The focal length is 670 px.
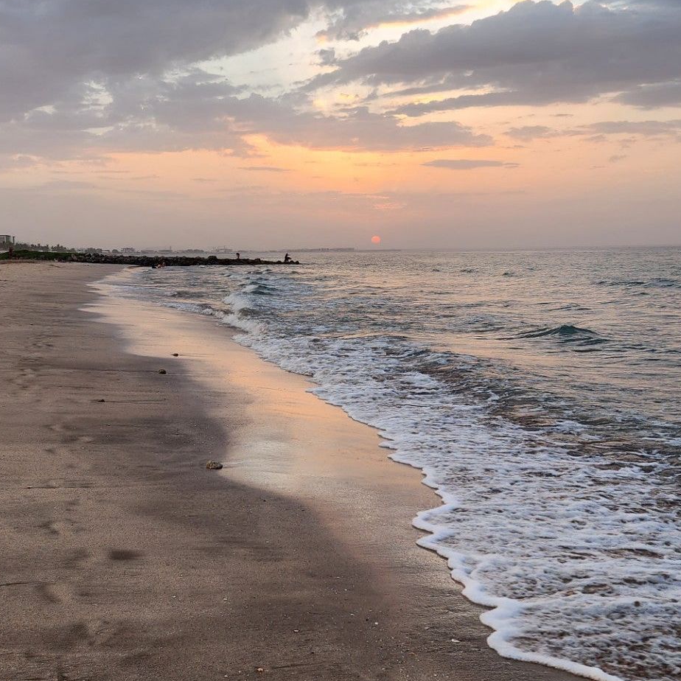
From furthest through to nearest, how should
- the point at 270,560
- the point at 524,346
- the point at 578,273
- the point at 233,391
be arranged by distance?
the point at 578,273 > the point at 524,346 > the point at 233,391 > the point at 270,560

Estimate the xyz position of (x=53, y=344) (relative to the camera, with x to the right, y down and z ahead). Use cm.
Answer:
(-515, 7, 1198)

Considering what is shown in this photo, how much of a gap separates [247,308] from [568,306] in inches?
494

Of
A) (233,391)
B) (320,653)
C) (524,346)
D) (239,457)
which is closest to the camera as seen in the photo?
(320,653)

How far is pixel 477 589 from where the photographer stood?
3.82 meters

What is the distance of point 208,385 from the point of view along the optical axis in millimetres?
9528

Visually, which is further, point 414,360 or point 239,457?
point 414,360

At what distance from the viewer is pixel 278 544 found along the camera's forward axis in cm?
424

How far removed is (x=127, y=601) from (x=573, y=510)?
341 cm

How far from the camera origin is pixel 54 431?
638 centimetres

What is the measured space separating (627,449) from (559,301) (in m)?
23.7

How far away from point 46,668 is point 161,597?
711 mm

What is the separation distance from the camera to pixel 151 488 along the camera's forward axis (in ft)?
16.7

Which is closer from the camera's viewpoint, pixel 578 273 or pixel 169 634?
pixel 169 634

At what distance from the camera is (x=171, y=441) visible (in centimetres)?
653

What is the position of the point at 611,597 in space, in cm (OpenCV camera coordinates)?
(151, 143, 380)

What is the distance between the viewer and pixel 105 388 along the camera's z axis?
863cm

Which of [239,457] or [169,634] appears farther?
[239,457]

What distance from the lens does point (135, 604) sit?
3.29 metres

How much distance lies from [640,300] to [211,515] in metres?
28.5

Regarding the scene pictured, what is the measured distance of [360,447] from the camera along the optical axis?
6.88 meters

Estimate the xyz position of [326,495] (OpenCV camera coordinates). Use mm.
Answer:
(-107, 1207, 5258)

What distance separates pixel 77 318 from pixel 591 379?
12379 millimetres
